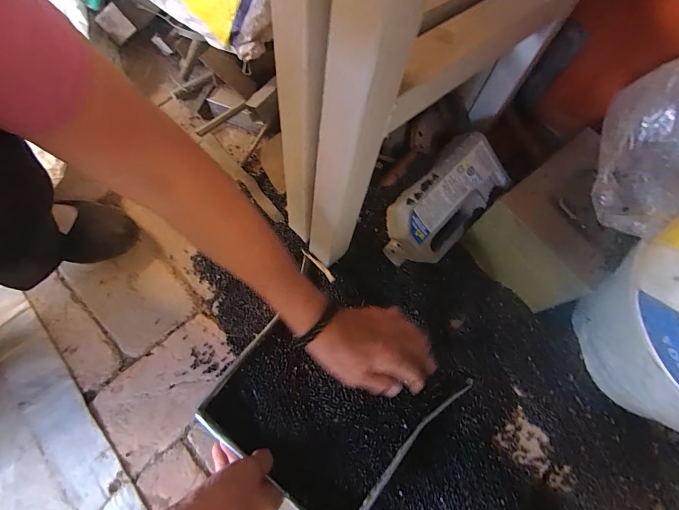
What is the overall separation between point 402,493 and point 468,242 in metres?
0.34

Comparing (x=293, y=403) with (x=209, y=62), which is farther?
(x=209, y=62)

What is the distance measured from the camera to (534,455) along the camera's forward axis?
437 mm

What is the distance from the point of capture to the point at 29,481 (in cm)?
39.7

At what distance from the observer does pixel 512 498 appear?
41.5cm

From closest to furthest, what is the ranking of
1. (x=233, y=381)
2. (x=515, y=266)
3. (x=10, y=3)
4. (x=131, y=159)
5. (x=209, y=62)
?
(x=10, y=3), (x=131, y=159), (x=233, y=381), (x=515, y=266), (x=209, y=62)

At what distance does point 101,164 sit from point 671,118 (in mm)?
535

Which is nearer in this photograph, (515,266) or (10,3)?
(10,3)

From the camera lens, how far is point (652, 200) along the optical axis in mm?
379

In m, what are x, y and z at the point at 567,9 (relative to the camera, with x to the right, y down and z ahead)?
(0.268, -0.289, 0.412)

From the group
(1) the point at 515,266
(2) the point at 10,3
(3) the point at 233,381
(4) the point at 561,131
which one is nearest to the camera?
(2) the point at 10,3

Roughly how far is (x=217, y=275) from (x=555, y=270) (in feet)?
1.47

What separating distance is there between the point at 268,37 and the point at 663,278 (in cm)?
52.3

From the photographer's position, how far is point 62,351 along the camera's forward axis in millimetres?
457

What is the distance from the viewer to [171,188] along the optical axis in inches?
11.42

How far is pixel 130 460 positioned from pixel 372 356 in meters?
0.32

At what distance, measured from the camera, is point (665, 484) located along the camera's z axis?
0.43 metres

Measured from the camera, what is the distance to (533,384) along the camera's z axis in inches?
18.24

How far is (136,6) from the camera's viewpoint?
59.0 centimetres

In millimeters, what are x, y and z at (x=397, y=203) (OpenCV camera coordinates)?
(80, -72, 484)

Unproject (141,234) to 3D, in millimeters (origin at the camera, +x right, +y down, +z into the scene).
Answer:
(-293, -31, 518)

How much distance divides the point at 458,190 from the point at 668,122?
22.2cm
